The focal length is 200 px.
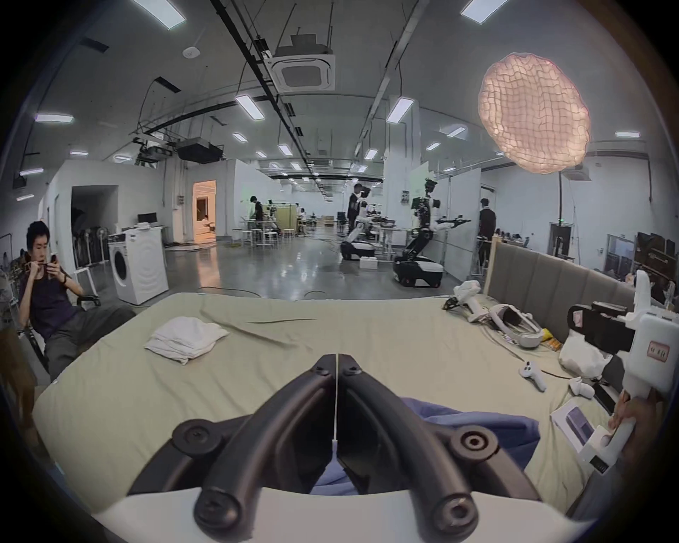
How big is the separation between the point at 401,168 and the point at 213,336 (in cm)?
625.7

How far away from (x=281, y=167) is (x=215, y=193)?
2665mm

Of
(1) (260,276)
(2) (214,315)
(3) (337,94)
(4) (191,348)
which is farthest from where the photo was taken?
(3) (337,94)

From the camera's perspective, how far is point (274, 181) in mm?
6625

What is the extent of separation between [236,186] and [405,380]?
23.590 ft

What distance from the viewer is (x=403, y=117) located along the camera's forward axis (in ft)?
15.97

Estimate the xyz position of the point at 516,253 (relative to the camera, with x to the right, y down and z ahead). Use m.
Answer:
(0.970, -0.102, 0.817)

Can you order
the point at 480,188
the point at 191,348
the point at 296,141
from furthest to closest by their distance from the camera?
the point at 296,141
the point at 480,188
the point at 191,348

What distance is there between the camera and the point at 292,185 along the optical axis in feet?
22.02

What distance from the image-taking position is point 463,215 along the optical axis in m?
2.66

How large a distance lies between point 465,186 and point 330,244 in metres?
4.00

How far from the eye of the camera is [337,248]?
529.5 centimetres

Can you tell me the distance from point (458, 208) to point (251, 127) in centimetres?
675.4

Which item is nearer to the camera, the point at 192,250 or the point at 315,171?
the point at 192,250

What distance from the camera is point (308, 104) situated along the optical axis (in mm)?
4876

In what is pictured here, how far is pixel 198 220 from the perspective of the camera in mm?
5977

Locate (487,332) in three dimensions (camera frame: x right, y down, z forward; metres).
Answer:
(0.628, 0.256, 0.680)

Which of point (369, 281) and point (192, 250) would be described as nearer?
point (369, 281)

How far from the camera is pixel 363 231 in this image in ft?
14.47

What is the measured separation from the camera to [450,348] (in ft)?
1.99

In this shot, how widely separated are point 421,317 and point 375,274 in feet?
7.85

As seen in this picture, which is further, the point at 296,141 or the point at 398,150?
the point at 296,141

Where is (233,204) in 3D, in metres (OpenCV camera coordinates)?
(-3.530, -2.243, 5.848)
